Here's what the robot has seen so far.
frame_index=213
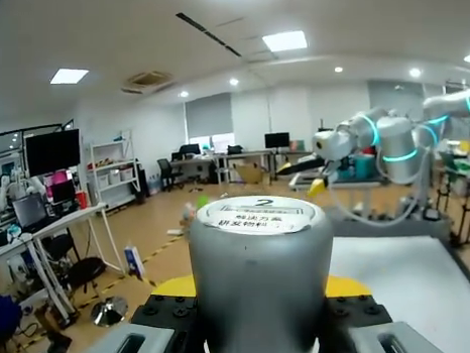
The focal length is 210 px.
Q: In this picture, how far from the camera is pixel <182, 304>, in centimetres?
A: About 7 centimeters.
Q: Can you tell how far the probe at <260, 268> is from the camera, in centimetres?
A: About 6 centimeters.
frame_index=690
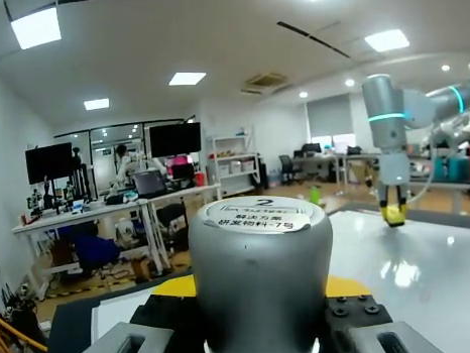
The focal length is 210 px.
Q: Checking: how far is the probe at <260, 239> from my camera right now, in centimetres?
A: The depth is 6 centimeters.
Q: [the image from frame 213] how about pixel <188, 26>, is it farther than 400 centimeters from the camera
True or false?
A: False
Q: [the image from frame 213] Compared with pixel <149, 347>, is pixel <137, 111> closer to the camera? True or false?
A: False
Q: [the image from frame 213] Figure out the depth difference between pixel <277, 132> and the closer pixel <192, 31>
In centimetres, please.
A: Roughly 289 centimeters farther from the camera.
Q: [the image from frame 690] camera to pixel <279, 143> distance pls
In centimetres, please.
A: About 583 centimeters from the camera.
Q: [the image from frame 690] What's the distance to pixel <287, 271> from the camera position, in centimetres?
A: 6 centimeters, roughly.
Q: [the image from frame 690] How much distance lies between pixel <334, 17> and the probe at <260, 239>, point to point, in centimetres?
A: Looks like 287 centimeters.
